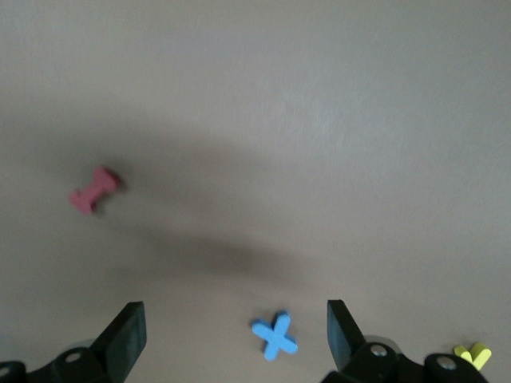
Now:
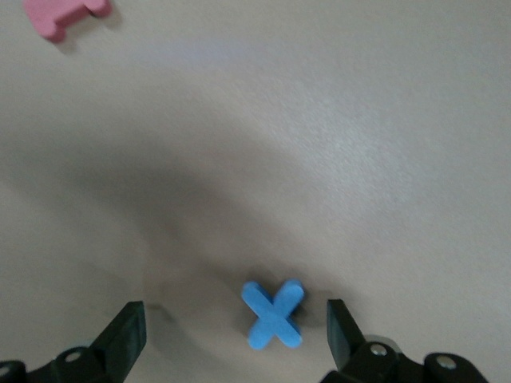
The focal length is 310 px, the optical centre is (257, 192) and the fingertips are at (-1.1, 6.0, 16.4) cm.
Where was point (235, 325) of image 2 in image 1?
[250, 348]
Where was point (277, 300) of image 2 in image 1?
[274, 327]
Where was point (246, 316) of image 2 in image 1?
[258, 340]
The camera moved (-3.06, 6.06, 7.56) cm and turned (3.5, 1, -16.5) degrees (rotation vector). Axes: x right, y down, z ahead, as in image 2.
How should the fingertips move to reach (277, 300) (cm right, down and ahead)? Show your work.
Match in image 1: (274, 327)
Lens distortion: small
Without the rotation = (274, 327) rotated by (-3.5, -1, 16.5) degrees = (226, 348)
Shift in x = 226 − 277 = -51 px
Pixels from centre = 226 − 257 = -31 px
Depth = (focal length × move right − pixels from centre × move ahead) / shift = (310 × (-3.06) − (-31) × 7.56) / (-51) = (-948.6 − (-234.36)) / (-51) = -714.24 / (-51) = 14.0 cm
Right of the camera = (x − centre x) × depth / focal length = (277 − 257) × 14.0 / 310 = 0.9 cm
Down from the camera = (y − centre y) × depth / focal length = (300 − 192) × 14.0 / 310 = 4.9 cm
Offset = (right, down, depth) − fingertips = (0.9, 4.9, 14.0) − (-1.1, 6.0, 16.4) = (2.0, -1.1, -2.4) cm
Is that point where the fingertips would close? maybe
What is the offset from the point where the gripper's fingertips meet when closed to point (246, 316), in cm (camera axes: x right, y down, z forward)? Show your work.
Match in image 1: (258, 340)
Lens distortion: small
Without the rotation = (258, 340) rotated by (-3.5, -1, 16.5) degrees = (206, 357)
Shift in y = 357 − 316 = 41 px
Pixels from centre = 357 − 192 = 165 px
Depth = (focal length × move down − pixels from centre × move ahead) / shift = (310 × 6.06 − 165 × 7.56) / 41 = (1878.6 − 1247.4) / 41 = 631.2 / 41 = 15.4 cm
Right of the camera = (x − centre x) × depth / focal length = (246 − 257) × 15.4 / 310 = -0.5 cm
Down from the camera = (y − centre y) × depth / focal length = (316 − 192) × 15.4 / 310 = 6.2 cm
Offset = (right, down, depth) − fingertips = (-0.5, 6.2, 15.4) − (-1.1, 6.0, 16.4) = (0.6, 0.2, -1.0) cm
Is that point where the fingertips would close? yes
